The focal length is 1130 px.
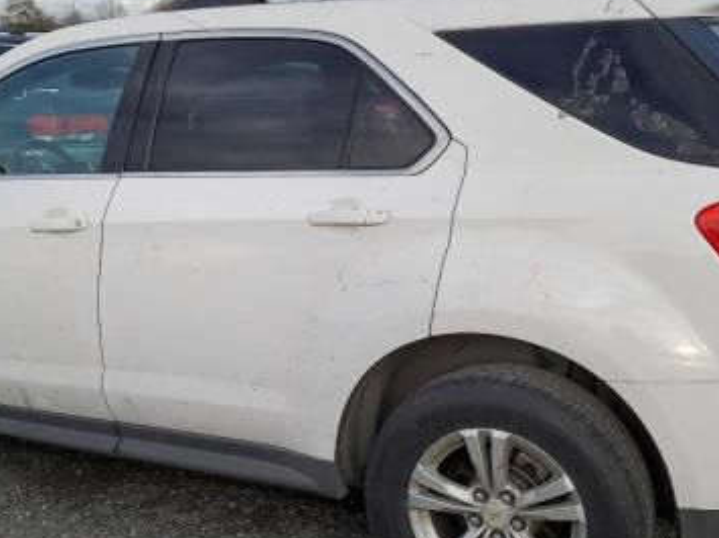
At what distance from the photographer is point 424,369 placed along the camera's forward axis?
3.32 m

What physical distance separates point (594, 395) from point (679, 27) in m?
0.99

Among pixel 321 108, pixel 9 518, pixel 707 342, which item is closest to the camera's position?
pixel 707 342

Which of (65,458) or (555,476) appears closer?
(555,476)

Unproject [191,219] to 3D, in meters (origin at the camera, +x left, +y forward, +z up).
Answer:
(0.51, 3.43, 0.15)

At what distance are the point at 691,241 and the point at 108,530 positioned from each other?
228 centimetres

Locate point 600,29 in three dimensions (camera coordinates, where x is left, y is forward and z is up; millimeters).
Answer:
(-643, 3068, 639)

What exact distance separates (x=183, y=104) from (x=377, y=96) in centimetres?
70

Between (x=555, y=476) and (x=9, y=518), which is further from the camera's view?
(x=9, y=518)

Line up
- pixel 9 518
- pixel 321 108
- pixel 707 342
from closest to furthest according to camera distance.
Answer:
pixel 707 342 → pixel 321 108 → pixel 9 518

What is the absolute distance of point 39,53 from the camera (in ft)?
12.9

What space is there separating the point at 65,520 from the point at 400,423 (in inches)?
61.0

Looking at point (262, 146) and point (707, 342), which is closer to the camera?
point (707, 342)

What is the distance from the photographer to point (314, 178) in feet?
10.8

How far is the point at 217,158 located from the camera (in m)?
3.50

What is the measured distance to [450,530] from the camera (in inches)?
128

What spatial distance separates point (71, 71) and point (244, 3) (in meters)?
0.68

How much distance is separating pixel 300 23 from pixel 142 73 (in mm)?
598

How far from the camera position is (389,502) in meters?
3.20

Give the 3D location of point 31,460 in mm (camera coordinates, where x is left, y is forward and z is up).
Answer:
(1365, 4613, -795)

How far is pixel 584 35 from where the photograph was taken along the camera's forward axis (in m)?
3.09

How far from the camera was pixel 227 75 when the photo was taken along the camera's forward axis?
356 cm

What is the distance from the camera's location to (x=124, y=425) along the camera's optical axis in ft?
12.2
